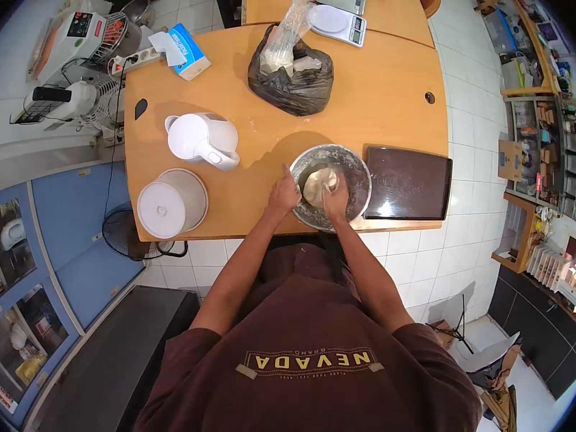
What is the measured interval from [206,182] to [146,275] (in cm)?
127.4

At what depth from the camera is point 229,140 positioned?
2.009 feet

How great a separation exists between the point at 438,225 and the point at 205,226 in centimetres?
86.0

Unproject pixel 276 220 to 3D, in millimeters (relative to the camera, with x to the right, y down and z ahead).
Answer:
(-26, 10, 508)

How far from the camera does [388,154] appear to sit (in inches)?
25.78

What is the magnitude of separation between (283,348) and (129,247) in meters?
1.367

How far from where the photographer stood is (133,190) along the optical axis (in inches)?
26.94

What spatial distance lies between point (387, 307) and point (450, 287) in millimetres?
2039

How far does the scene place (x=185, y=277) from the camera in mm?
1686

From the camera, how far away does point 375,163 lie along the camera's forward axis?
657 millimetres

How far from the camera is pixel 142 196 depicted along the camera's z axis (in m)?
0.539

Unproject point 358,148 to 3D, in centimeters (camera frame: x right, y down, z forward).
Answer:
(22.0, -21.2, 64.6)

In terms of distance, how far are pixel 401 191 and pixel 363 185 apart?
17.7 centimetres

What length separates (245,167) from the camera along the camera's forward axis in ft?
2.176

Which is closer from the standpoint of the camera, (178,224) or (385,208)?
(178,224)

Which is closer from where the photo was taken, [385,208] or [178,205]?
[178,205]

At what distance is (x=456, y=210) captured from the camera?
1.534 metres

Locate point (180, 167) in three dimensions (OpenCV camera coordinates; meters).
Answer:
(-0.346, -0.159, 0.647)

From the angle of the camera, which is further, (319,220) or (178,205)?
(319,220)

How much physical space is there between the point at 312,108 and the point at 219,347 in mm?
614

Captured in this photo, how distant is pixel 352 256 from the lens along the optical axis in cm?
49.5
